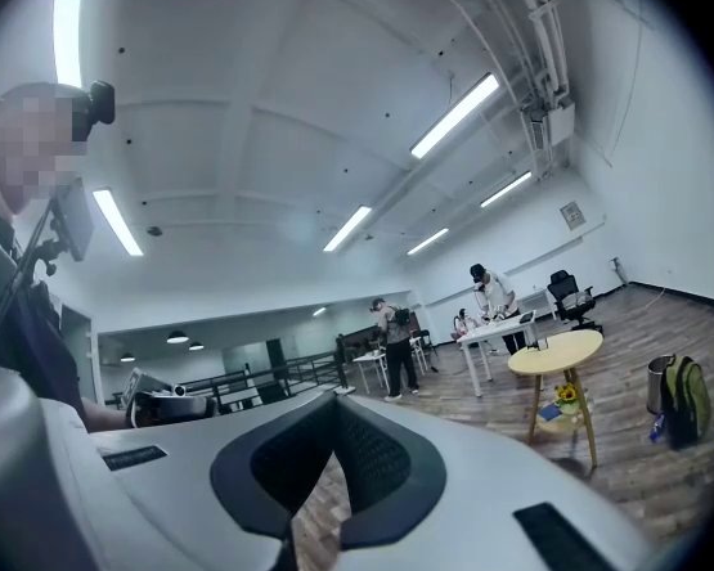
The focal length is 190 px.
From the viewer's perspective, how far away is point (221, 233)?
3507 millimetres

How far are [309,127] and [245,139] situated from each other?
891mm

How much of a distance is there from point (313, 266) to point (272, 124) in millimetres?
3297

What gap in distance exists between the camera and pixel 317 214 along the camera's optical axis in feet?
13.030

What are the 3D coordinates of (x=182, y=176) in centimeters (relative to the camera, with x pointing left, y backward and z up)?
(260.6, -206.9, 171.7)

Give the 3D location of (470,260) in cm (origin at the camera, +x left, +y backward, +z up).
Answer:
(-343.5, -554.5, 77.2)

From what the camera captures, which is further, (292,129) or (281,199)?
(281,199)

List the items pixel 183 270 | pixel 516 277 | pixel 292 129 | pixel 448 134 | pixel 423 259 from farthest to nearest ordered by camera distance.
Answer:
1. pixel 423 259
2. pixel 516 277
3. pixel 183 270
4. pixel 448 134
5. pixel 292 129

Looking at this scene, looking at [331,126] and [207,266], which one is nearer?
[331,126]

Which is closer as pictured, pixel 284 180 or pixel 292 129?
pixel 292 129

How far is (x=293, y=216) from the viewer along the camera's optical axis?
3.838 meters

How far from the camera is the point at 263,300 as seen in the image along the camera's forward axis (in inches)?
152.69

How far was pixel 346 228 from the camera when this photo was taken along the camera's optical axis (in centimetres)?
317.3

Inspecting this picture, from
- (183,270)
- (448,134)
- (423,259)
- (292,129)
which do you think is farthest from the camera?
(423,259)

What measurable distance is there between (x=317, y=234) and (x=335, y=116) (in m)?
2.819

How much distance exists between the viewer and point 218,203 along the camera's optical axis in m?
2.773

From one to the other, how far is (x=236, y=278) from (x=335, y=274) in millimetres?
2492

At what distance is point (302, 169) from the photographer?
112.27 inches

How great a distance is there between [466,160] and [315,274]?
4195 mm

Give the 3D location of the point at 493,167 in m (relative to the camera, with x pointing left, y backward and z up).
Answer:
(-3.055, -3.555, 2.596)

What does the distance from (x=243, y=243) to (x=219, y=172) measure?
1.875 m

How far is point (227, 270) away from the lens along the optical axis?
357.2 cm

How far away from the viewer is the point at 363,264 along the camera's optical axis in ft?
19.366
